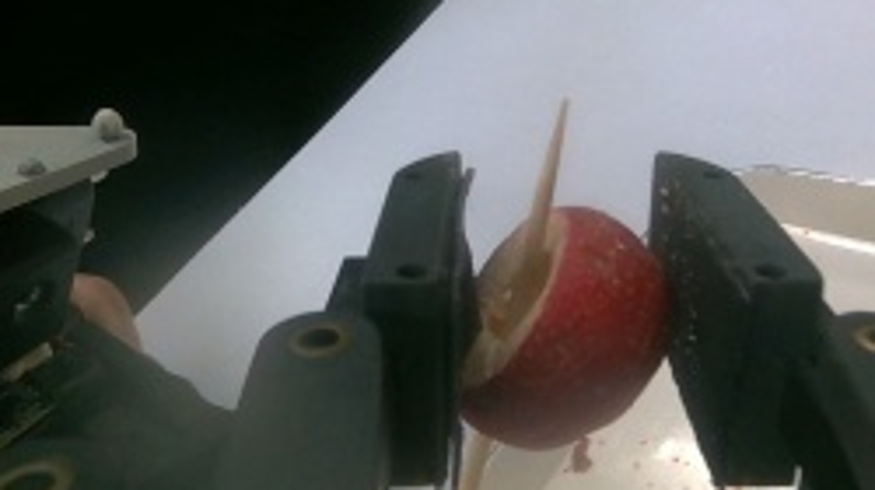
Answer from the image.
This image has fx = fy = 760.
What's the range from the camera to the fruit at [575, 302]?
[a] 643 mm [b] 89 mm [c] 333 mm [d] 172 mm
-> [b] 89 mm
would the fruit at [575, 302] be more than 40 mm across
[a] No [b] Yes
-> [a] No
